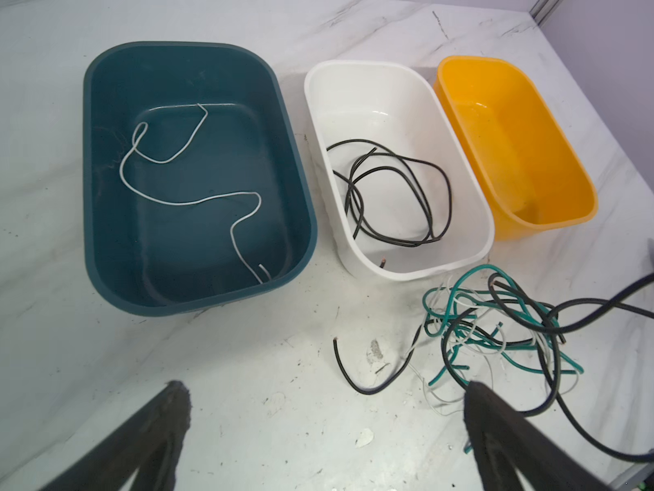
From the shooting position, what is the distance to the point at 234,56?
11.21 inches

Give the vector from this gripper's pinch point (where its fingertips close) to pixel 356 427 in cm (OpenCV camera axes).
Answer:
(2.6, 10.1, 15.2)

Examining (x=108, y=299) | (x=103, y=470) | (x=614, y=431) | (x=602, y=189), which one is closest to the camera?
(x=103, y=470)

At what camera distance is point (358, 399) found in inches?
10.05

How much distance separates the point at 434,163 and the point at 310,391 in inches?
10.90

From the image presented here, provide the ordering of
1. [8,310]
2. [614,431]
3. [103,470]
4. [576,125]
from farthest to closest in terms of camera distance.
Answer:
[576,125], [614,431], [8,310], [103,470]

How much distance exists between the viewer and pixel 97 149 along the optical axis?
220mm

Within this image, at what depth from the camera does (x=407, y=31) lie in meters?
0.475

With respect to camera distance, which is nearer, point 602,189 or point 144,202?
point 144,202

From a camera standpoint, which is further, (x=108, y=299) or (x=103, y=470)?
(x=108, y=299)

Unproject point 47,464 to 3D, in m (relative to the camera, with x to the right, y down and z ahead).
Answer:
(-0.196, 0.143, 0.197)

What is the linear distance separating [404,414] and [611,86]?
73.9 cm

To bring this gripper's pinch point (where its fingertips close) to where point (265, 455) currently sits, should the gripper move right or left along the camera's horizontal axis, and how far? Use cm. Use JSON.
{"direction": "left", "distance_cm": 5.0}

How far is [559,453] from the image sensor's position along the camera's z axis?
6.5cm

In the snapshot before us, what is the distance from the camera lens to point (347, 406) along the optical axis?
0.251 m

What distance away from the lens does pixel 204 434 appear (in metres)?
0.222

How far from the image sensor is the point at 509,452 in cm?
7.5

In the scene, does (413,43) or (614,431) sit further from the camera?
(413,43)

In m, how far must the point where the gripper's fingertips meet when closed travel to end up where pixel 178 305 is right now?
0.140

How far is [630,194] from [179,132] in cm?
69.3

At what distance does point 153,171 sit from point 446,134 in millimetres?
319

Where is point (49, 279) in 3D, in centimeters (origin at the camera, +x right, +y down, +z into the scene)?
(-23.4, 2.6, 23.4)

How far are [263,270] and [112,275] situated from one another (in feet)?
0.382

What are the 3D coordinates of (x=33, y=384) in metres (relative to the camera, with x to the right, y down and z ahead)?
(-0.219, 0.097, 0.209)

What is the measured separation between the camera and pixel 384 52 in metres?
0.440

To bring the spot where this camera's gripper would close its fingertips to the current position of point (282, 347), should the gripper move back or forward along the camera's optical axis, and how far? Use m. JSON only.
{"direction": "forward", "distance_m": 0.161}

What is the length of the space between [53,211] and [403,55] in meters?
0.496
